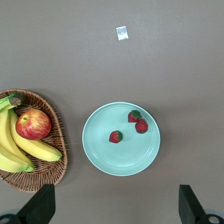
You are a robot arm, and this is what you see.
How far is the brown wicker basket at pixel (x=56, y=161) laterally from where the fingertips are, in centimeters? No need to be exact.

left by 19 cm

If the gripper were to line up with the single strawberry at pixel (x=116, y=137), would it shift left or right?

left

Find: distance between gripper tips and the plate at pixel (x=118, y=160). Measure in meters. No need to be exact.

roughly 0.41 m

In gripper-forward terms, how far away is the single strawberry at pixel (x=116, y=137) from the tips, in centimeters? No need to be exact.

roughly 36 cm

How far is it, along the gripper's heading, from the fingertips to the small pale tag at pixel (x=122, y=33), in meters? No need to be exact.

roughly 0.36 m

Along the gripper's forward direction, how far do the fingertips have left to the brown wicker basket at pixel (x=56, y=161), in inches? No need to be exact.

roughly 15 in

